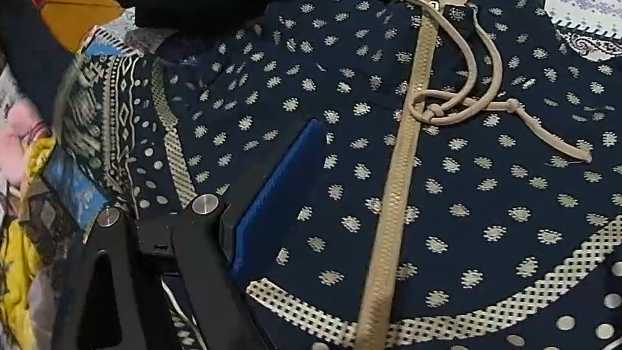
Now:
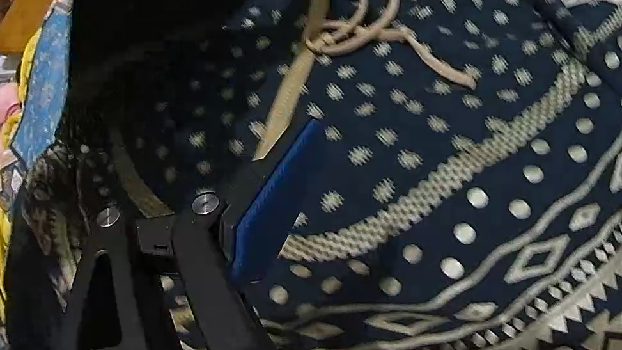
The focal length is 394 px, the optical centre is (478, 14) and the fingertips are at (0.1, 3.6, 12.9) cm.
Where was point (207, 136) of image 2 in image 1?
[314, 210]
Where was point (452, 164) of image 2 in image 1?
[594, 240]
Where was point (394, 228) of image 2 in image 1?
[543, 301]
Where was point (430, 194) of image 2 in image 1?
[576, 269]
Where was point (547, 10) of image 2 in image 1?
out of view
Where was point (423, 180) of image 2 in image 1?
[568, 256]
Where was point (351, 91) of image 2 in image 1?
[468, 165]
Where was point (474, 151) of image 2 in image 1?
[609, 227]
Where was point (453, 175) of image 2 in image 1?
[596, 250]
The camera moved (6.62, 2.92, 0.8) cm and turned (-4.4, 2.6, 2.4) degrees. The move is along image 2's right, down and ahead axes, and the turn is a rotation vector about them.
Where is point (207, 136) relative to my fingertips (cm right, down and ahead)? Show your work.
In image 1: (314, 210)
Lens distortion: too large to triangulate
Estimated depth ≈ 19.1 cm
Right of the camera ≈ -16.7 cm
Down from the camera ≈ 7.5 cm
From the fingertips = (right, down, depth) − fingertips = (-16.7, 7.5, 19.1) − (0.1, 3.6, 12.9) = (-16.8, 3.9, 6.2) cm
Would the fingertips close on that exact spot? no
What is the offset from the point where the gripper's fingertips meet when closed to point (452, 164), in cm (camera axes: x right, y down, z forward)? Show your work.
In image 1: (594, 240)
Lens distortion: too large to triangulate
Estimated depth ≈ 17.3 cm
Right of the camera ≈ -1.2 cm
Down from the camera ≈ 6.9 cm
From the fingertips = (right, down, depth) − fingertips = (-1.2, 6.9, 17.3) − (0.1, 3.6, 12.9) = (-1.3, 3.3, 4.4) cm
Would the fingertips close on that exact spot? no
